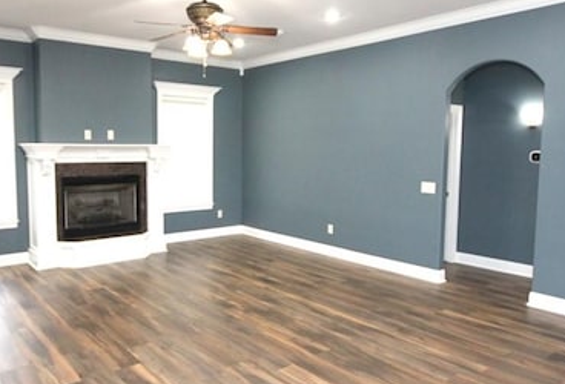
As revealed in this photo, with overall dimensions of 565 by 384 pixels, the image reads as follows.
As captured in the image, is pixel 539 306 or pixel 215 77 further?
pixel 215 77

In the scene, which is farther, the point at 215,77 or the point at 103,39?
the point at 215,77

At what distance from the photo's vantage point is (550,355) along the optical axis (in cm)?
364

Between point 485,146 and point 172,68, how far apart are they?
4439 mm

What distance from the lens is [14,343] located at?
3.34 metres

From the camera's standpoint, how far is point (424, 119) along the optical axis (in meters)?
5.43

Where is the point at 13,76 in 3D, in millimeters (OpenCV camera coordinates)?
(-3285, -1412, 5269)

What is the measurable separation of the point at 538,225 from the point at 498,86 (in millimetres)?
2086

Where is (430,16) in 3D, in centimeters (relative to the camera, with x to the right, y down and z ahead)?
(154, -187, 508)

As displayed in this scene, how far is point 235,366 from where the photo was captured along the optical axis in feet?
10.5

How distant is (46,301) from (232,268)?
7.24ft

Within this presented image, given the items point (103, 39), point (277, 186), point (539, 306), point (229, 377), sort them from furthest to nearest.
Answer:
point (277, 186) > point (103, 39) > point (539, 306) > point (229, 377)

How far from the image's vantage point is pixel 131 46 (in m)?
5.97

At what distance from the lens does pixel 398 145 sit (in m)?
5.68

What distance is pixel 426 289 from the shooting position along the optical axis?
5.15 metres

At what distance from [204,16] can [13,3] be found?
2.15 metres

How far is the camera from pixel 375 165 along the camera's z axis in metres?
5.91

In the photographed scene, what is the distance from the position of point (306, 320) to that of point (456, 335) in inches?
47.6

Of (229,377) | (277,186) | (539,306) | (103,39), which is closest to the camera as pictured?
(229,377)

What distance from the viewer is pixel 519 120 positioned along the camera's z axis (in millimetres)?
5816

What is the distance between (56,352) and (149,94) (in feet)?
13.0

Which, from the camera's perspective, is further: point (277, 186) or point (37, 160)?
point (277, 186)

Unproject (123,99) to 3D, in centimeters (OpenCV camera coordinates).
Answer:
(-215, -125, 599)
